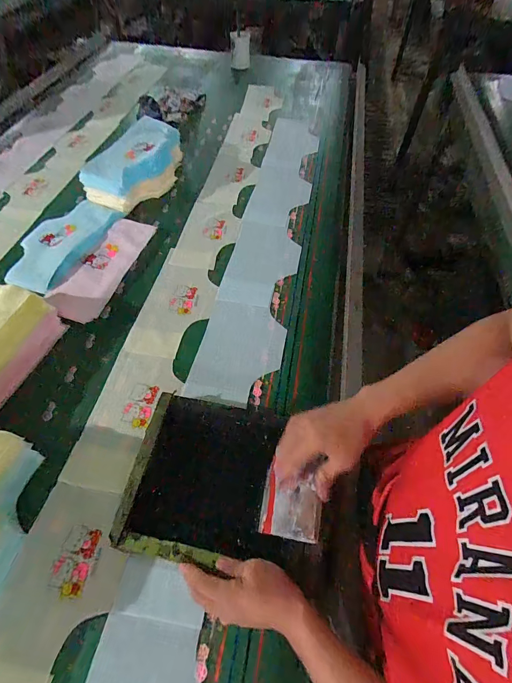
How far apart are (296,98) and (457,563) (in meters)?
1.41

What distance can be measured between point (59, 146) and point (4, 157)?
0.16 metres

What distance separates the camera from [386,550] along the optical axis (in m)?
0.38

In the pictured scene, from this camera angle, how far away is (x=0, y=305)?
24.05 inches

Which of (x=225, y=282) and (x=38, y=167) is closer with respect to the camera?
(x=225, y=282)

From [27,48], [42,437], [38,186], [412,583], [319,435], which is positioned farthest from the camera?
[27,48]

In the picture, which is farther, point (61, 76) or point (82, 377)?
point (61, 76)

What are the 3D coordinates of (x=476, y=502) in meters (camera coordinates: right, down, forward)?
(0.180, 0.131, 0.272)

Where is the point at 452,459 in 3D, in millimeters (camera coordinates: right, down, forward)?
(185, 111, 314)

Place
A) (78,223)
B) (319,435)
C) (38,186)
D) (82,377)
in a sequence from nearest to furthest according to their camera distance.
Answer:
1. (319,435)
2. (82,377)
3. (78,223)
4. (38,186)

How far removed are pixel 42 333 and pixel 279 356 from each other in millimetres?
457

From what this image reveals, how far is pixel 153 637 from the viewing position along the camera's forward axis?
418 mm

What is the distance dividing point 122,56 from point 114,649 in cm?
204.7

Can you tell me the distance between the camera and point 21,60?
117.0cm

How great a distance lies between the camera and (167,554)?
444mm

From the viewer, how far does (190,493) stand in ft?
1.61

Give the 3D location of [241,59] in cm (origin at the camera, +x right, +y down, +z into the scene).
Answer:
(-6.6, -126.7, 150.5)

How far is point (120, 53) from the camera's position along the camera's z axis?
1.52 m

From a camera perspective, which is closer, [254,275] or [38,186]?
[254,275]

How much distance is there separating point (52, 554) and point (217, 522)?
0.24 meters

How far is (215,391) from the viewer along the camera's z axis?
614 mm

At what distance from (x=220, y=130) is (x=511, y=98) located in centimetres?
123.6

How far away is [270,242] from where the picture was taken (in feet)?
2.75
